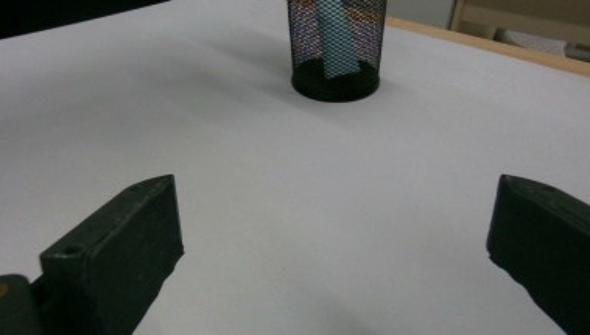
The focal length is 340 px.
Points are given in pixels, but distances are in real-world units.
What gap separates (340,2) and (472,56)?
19.4cm

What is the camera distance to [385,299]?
0.509ft

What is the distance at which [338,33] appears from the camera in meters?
0.256

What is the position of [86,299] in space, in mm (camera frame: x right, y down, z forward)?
(-34, 22, 56)

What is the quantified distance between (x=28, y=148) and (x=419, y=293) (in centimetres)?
28.5

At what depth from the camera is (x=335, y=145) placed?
246mm

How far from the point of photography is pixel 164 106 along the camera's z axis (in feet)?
0.975

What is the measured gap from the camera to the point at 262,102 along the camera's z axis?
0.977 ft

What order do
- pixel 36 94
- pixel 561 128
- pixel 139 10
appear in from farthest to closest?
pixel 139 10, pixel 36 94, pixel 561 128

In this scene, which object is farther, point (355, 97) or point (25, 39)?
point (25, 39)

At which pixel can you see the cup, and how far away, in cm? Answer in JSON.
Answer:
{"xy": [335, 33], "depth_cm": 25.6}

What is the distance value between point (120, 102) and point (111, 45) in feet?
0.504

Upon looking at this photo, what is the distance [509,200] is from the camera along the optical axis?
8.1 centimetres

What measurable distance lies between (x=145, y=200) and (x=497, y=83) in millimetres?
334

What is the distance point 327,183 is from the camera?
0.216 m

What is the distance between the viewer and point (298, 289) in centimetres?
16.2

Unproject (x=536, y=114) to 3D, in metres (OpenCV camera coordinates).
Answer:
(0.195, -0.043, 0.266)

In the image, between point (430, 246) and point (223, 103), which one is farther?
point (223, 103)
